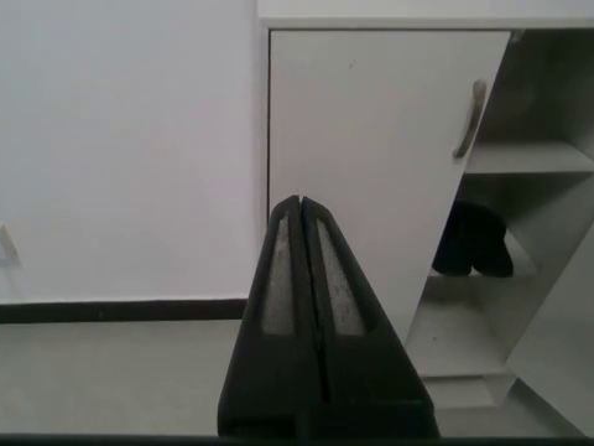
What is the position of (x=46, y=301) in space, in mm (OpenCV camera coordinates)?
(-564, 177, 873)

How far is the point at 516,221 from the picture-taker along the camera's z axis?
2.434ft

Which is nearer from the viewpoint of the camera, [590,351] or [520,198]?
[590,351]

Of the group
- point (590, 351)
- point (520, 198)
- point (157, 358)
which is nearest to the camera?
point (590, 351)

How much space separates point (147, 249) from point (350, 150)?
0.540 meters

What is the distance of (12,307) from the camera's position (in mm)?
869

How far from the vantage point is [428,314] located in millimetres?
846

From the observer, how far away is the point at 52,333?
893mm

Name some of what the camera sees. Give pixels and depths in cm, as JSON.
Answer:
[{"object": "shut door", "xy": [369, 148], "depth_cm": 43.8}]

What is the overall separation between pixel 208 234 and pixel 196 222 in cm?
3.9

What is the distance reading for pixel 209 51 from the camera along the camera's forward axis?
0.600 m

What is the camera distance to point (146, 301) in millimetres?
896

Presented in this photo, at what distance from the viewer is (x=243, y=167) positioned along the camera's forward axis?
2.378 feet

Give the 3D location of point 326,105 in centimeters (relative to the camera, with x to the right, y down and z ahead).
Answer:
(2.8, -11.4, 40.0)

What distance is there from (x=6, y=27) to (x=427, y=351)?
0.870m

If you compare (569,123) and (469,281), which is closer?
(569,123)

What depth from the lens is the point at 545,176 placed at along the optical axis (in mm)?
673

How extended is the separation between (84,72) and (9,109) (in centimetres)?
14.5
